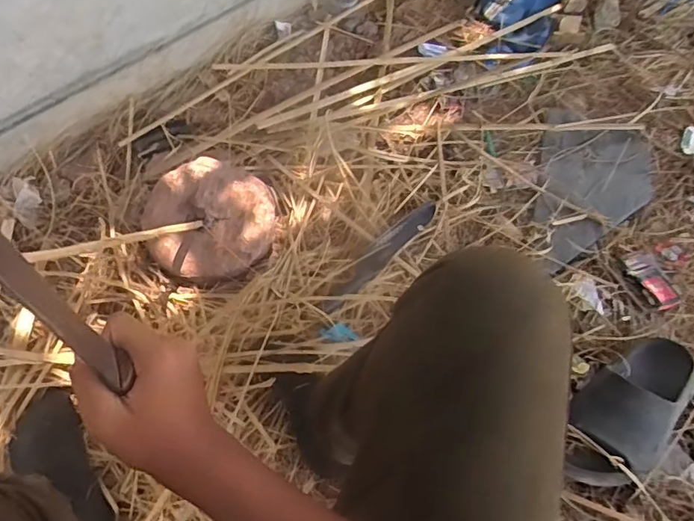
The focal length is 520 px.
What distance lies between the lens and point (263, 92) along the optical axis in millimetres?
1070

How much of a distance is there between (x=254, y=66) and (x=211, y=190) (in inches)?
14.52

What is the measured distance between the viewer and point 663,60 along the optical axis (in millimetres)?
1147

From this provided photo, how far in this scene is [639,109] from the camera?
1077 mm

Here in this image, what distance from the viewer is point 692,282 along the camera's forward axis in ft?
2.976

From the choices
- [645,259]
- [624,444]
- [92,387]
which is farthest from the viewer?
[645,259]

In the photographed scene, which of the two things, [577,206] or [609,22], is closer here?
[577,206]

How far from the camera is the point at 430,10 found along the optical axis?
1.197 m

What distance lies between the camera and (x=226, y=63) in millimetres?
1060

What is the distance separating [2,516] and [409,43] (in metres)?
1.078

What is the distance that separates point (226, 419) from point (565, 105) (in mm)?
888

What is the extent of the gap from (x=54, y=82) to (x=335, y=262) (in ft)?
1.900

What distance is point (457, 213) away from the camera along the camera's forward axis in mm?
967

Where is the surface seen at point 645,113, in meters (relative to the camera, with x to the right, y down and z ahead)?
(0.583, -0.288, 1.067)

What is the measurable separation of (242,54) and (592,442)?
36.95 inches

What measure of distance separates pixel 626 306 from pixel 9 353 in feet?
3.267

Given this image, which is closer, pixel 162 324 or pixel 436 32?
pixel 162 324

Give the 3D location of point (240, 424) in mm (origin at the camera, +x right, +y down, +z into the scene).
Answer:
(-161, 244, 773)

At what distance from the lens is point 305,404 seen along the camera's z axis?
2.364 ft

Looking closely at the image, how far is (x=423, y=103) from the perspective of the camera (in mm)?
1071

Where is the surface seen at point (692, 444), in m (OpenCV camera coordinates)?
(0.473, 0.253, 0.757)

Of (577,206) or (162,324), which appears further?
(577,206)

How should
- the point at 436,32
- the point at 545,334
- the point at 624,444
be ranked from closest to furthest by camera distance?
the point at 545,334 → the point at 624,444 → the point at 436,32
